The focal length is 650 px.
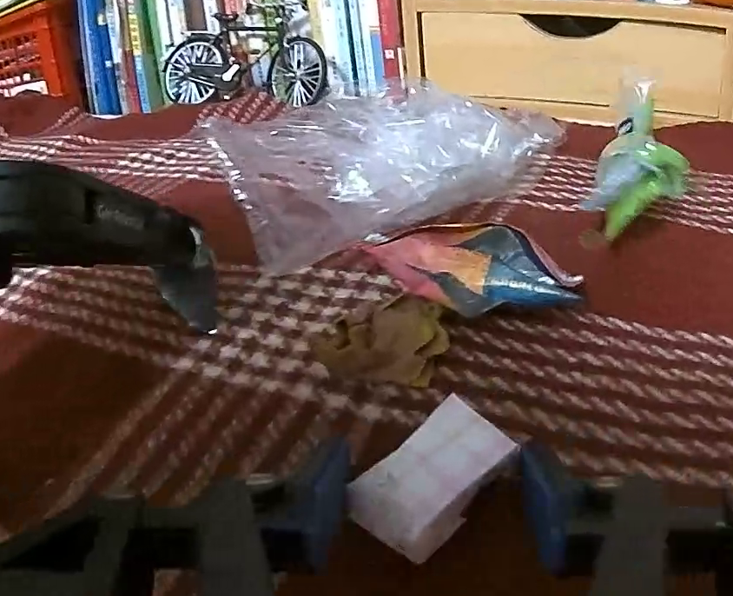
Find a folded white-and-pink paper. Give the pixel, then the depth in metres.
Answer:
(432, 490), 0.129 metres

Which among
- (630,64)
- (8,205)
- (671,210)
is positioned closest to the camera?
(8,205)

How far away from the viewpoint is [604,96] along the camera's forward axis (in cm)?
44.1

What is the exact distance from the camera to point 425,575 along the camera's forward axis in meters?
0.151

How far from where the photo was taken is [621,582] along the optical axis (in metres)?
0.064

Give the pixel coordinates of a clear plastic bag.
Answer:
(379,160)

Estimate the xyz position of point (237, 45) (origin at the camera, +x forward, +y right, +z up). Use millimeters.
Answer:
(569, -125, 235)

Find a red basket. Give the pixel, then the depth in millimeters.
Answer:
[15, 47], 610 millimeters

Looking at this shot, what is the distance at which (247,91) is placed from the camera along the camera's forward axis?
0.571m

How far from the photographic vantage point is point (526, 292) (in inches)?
8.28

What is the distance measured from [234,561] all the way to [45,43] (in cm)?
68.2

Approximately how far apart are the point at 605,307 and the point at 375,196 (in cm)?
9.8

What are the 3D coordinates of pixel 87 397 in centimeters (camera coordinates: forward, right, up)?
(22.8, -10.6, -3.7)

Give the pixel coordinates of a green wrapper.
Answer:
[640,173]

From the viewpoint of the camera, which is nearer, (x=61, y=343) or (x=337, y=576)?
(x=337, y=576)

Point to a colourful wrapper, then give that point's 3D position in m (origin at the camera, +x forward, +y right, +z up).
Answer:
[484,268], at (0.213, 0.039, 0.010)

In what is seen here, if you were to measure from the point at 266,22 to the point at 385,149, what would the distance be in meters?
0.377

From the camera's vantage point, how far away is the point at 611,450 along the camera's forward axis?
177mm

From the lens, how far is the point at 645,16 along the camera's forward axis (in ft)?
1.322

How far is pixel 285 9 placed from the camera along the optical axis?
1.814ft

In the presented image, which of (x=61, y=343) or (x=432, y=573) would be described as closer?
(x=432, y=573)

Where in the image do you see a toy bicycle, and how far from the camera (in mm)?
(245, 60), 567 mm

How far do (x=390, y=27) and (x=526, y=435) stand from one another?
0.408 meters
